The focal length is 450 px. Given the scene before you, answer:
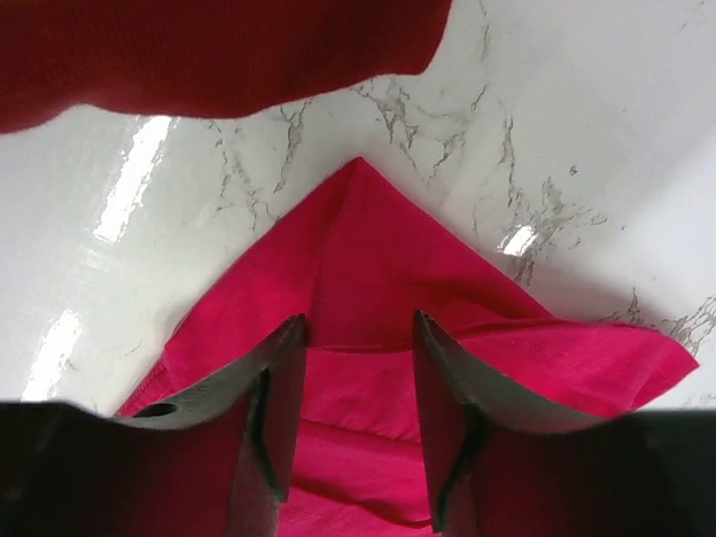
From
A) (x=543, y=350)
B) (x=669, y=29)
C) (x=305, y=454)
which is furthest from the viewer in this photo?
(x=305, y=454)

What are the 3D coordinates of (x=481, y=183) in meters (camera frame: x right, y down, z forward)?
(0.043, -0.030, 0.155)

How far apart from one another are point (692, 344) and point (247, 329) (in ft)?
0.680

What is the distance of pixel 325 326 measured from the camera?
154mm

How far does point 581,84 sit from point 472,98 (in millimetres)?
36

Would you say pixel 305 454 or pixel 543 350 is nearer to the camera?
pixel 543 350

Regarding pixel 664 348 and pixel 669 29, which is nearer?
pixel 669 29

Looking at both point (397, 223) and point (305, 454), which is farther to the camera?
point (305, 454)

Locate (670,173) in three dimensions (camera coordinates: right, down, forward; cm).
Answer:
(11.5, -3.5, 16.2)

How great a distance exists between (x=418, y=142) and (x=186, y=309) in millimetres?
102

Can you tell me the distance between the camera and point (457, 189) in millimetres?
155

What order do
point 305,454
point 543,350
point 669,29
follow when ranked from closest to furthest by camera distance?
point 669,29 < point 543,350 < point 305,454

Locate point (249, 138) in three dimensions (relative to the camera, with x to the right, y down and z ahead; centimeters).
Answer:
(-3.3, -4.0, 13.8)

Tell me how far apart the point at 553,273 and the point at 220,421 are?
0.501 feet

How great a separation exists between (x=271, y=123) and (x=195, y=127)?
2.2 cm

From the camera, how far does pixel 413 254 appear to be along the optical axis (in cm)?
15.7

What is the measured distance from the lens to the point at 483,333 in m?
0.168

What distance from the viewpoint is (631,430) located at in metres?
0.033

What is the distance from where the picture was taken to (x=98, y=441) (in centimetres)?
3.7

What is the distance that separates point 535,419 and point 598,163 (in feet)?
0.406

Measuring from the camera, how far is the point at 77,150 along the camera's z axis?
0.133m

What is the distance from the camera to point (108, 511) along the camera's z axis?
0.129ft

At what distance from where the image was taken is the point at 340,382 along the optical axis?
0.191m
